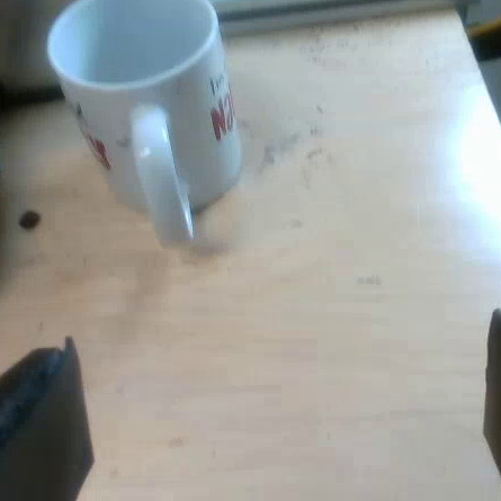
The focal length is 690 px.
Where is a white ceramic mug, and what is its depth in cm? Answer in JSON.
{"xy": [146, 96], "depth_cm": 30.7}
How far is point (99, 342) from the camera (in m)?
0.335
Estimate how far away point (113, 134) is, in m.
0.325
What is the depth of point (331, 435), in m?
0.297
